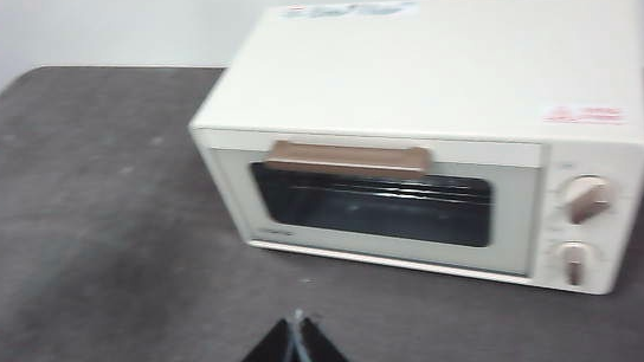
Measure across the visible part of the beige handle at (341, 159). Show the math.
Actual span ≈ 13.0 cm
Endpoints: (268, 156), (429, 163)
Apparent span = √((429 − 268)² + (163 − 156)²) = 161 px
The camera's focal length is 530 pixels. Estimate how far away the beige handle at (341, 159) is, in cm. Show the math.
Distance from the camera = focal length × actual span ÷ apparent span = 530 × 13.0 ÷ 161 = 42.8 cm
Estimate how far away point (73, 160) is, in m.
0.831
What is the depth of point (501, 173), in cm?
40.8
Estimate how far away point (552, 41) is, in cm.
44.1
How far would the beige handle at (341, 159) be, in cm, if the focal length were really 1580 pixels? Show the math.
Distance from the camera = focal length × actual span ÷ apparent span = 1580 × 13.0 ÷ 161 = 127.6 cm
